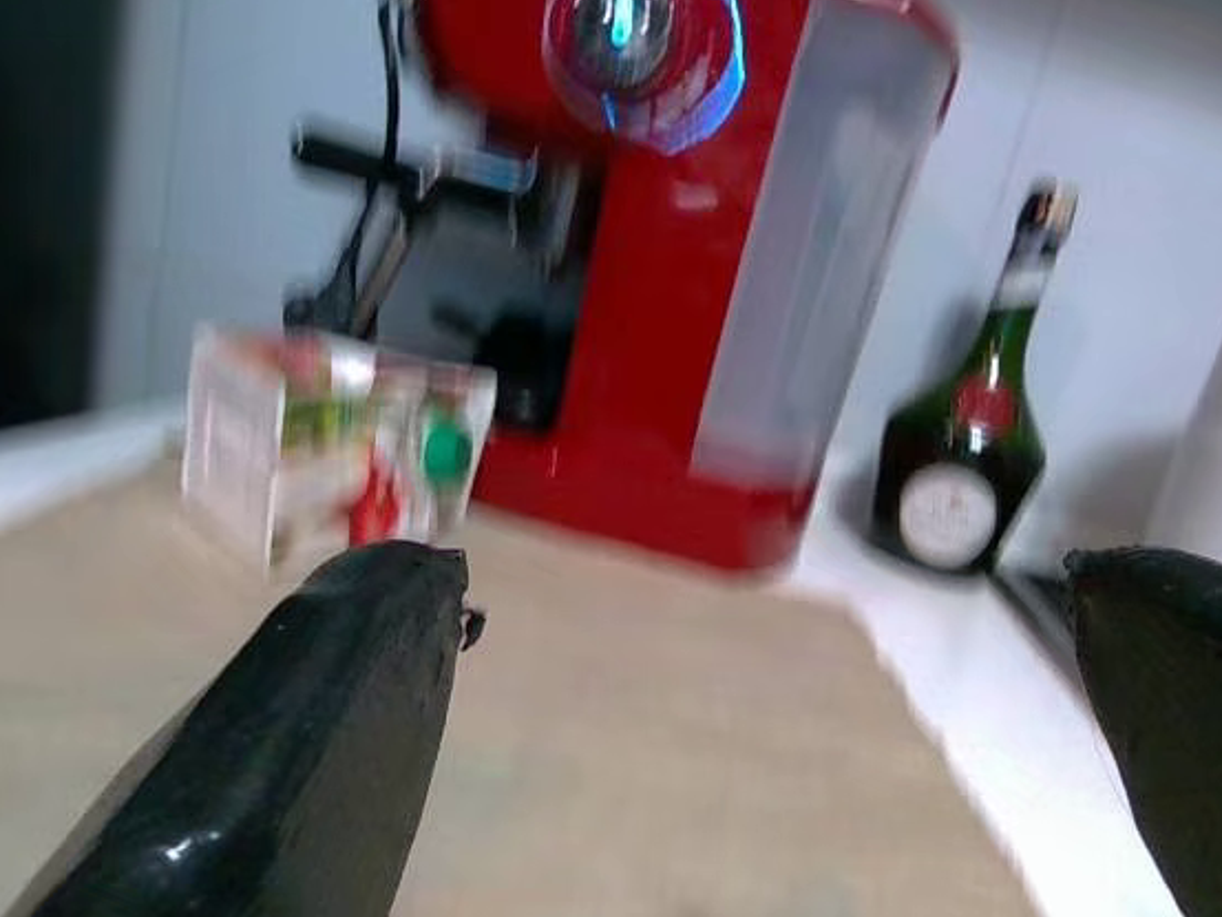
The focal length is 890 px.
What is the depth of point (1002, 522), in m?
0.542
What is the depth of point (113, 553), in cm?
30.0
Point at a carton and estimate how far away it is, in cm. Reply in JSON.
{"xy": [330, 438], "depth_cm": 31.5}
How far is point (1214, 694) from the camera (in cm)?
7.4
